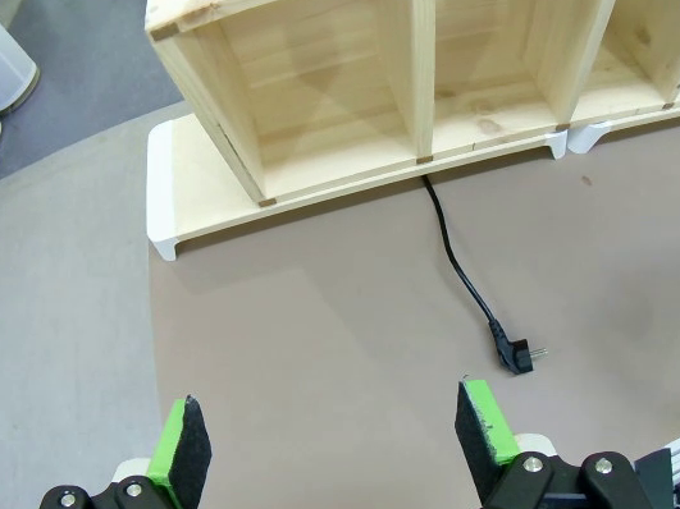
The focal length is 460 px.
the plug @ (x=520, y=356) z distance from camera: 47 centimetres
the point at (x=520, y=411) distance from lens: 47 centimetres
the point at (x=578, y=293) camera depth: 50 centimetres
the plug @ (x=520, y=356)–the point at (x=423, y=503) distance: 19 centimetres
camera-to-point at (x=423, y=503) distance: 45 centimetres
distance camera to the point at (x=44, y=55): 174 centimetres
the point at (x=327, y=28) range from camera: 53 centimetres
distance from camera to the point at (x=679, y=82): 47 centimetres
